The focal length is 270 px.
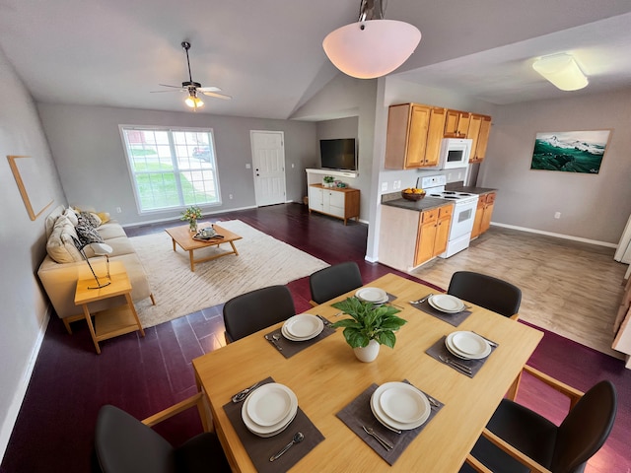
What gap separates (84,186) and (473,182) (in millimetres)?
8025

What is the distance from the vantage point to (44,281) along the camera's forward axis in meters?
2.42

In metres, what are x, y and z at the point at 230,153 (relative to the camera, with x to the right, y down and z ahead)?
(-2.12, -2.07, 6.64)

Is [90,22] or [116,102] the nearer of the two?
[90,22]

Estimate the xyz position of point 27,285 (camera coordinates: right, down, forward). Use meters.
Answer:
(-2.50, 0.42, 2.31)

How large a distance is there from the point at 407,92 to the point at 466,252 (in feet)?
8.58

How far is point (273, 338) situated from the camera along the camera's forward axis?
134cm

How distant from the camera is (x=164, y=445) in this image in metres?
1.04

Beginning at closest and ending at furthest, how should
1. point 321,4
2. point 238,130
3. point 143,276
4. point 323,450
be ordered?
point 323,450, point 143,276, point 321,4, point 238,130

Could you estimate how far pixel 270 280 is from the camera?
136 inches

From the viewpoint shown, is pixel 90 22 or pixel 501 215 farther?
pixel 501 215

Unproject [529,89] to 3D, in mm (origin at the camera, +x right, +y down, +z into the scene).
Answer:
(3069, -2109, 3820)

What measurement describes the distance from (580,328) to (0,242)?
16.1 feet

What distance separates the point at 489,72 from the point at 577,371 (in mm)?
3036

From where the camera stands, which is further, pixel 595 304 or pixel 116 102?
pixel 116 102

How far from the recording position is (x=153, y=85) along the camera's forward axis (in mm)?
4570

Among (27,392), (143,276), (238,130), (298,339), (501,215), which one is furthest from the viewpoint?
(238,130)

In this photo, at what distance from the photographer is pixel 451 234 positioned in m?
3.97

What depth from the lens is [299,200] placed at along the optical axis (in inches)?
322

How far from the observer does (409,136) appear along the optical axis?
328 cm

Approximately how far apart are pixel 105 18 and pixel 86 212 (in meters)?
2.93

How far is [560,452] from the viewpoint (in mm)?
1005

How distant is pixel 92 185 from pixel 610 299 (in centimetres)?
820
